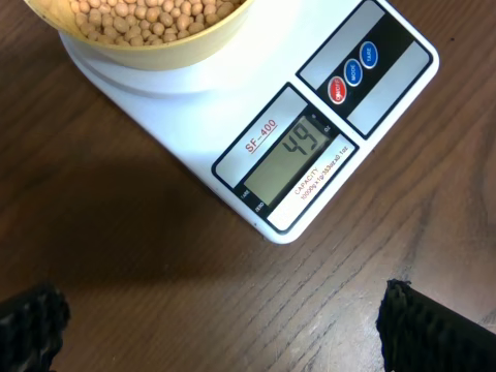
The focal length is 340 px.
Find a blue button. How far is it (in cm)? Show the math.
Position in the image: (369, 53)
Endpoints: (368, 41), (368, 68)
Span in pixels = 68 - 41 = 27 px
Real span ≈ 1.6 cm
Depth = focal length * real span / span in pixels = 340 * 1.6 / 27 = 20.1 cm
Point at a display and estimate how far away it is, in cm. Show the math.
Position in the image: (302, 143)
Endpoints: (257, 196), (315, 127)
Span in pixels = sqrt((315 - 257)^2 + (196 - 127)^2) = 90 px
Real span ≈ 5.0 cm
Depth = focal length * real span / span in pixels = 340 * 5.0 / 90 = 18.9 cm
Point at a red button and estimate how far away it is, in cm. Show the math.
Position in the image: (337, 84)
Endpoints: (337, 76), (337, 103)
Span in pixels = 103 - 76 = 27 px
Real span ≈ 1.5 cm
Depth = focal length * real span / span in pixels = 340 * 1.5 / 27 = 18.9 cm
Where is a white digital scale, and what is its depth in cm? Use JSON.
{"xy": [272, 115], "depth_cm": 18.2}
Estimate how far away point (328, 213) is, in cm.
19.0
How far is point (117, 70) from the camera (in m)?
0.178
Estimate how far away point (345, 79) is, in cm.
18.9
